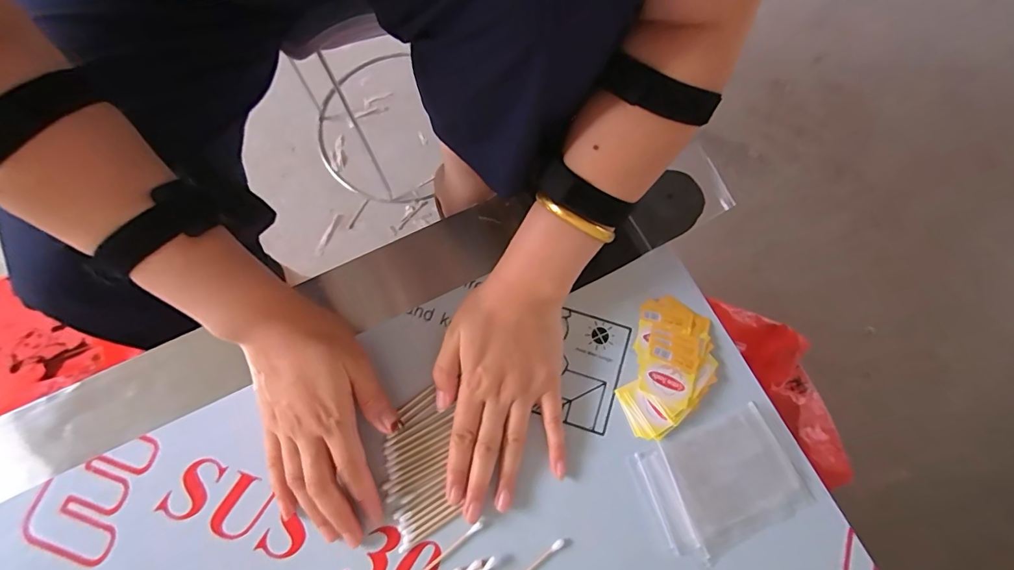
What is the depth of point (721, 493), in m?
0.340
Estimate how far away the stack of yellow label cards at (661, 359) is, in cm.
36.6
